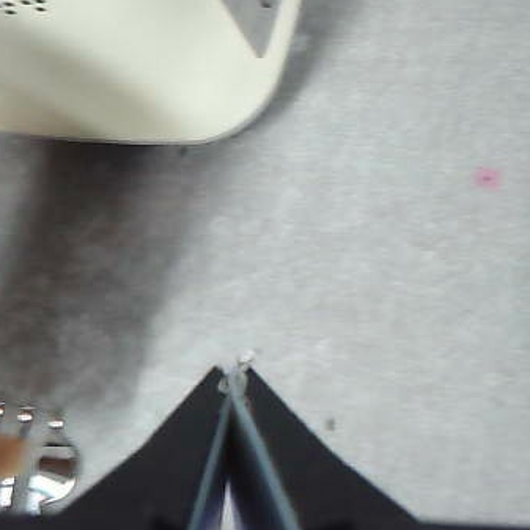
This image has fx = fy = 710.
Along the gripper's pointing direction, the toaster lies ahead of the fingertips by 0.145 meters.
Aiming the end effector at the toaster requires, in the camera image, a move up.
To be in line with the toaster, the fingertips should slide 0.058 meters to the left.
